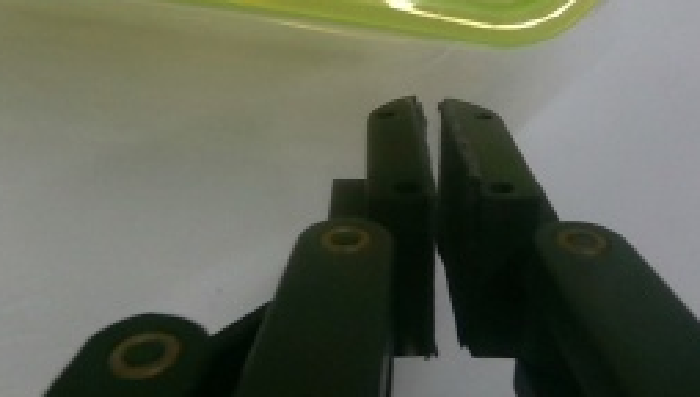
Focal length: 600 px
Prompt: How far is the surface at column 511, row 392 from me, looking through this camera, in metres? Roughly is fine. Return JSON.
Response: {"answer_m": 0.14}

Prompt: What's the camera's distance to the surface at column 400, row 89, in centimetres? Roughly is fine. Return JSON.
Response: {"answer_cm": 14}

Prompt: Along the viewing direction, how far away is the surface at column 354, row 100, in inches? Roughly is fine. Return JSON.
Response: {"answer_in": 5}

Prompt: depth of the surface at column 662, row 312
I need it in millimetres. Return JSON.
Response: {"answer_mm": 60}

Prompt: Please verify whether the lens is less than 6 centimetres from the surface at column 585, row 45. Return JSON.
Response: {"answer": false}

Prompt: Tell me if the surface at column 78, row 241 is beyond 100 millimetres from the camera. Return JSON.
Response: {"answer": true}

